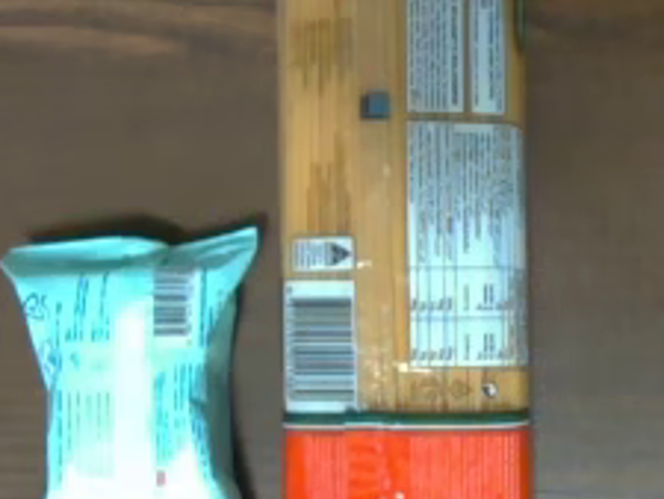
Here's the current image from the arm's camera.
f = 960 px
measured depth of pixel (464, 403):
31.2 centimetres
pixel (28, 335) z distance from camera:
37.7 centimetres
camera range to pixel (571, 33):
34.7 centimetres
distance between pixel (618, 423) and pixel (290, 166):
14.5 centimetres
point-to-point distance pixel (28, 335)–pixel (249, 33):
13.5 centimetres
